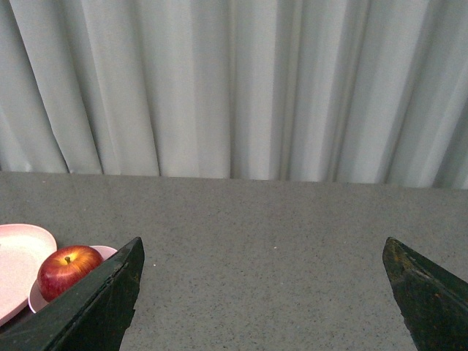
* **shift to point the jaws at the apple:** Left: 21.7 centimetres; down: 20.6 centimetres.
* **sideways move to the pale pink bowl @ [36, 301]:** Left: 26.9 centimetres.
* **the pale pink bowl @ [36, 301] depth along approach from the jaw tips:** 17.1 centimetres.
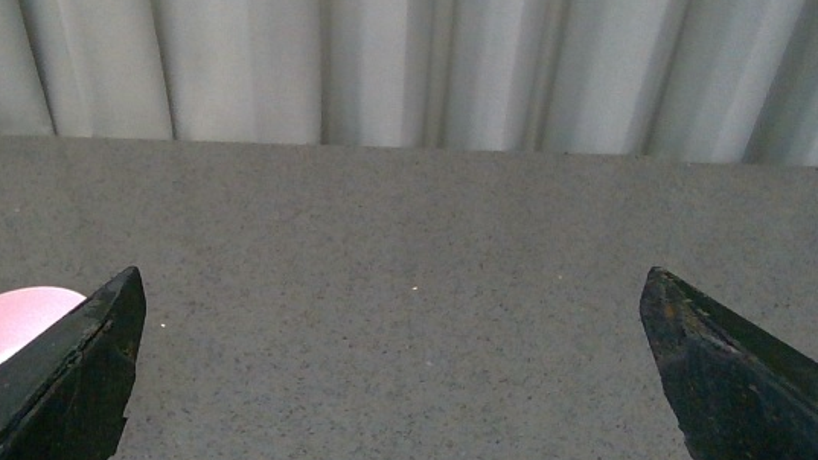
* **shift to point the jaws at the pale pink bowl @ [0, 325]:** Left: 24.7 centimetres; down: 25.9 centimetres.
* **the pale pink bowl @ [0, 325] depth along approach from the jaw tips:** 23.4 centimetres.
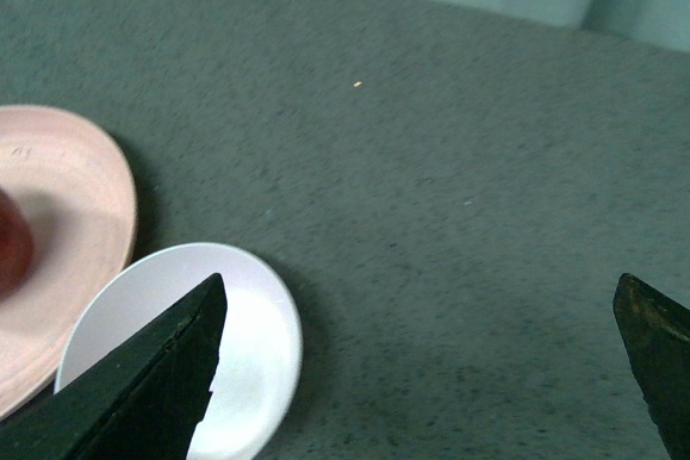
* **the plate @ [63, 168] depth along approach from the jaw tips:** 25.5 centimetres.
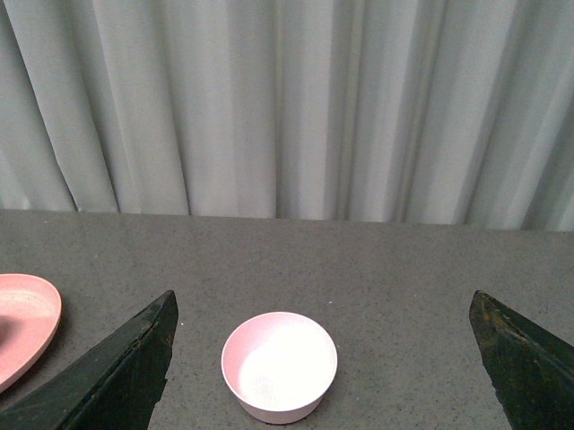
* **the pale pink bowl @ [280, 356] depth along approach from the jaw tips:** 21.8 centimetres.
